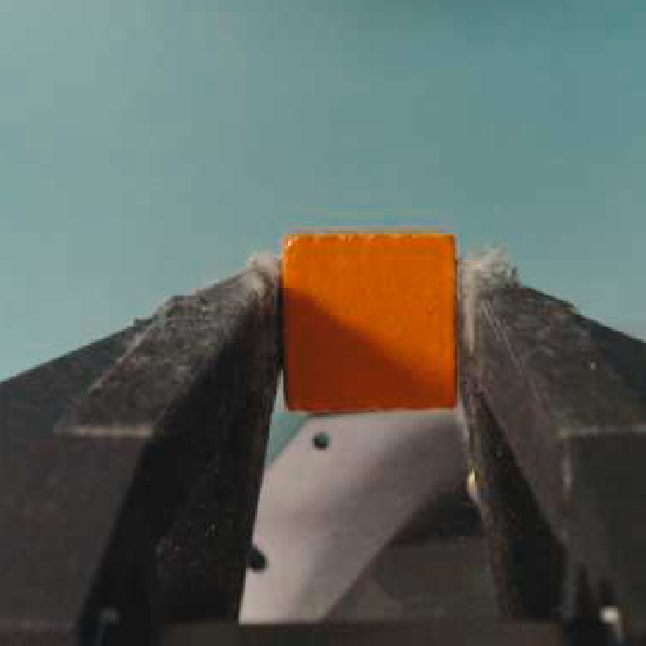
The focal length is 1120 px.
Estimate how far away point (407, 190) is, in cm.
32.1
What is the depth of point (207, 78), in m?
0.327
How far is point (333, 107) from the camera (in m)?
0.324
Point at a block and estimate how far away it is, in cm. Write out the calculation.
Location: (369, 319)
Opposite edges: (367, 232), (370, 411)
Span in pixels = √((370 − 367)² + (411 − 232)²) = 179 px
Actual span ≈ 2.5 cm
Depth = focal length × actual span ÷ span in pixels = 1120 × 2.5 ÷ 179 = 15.6 cm
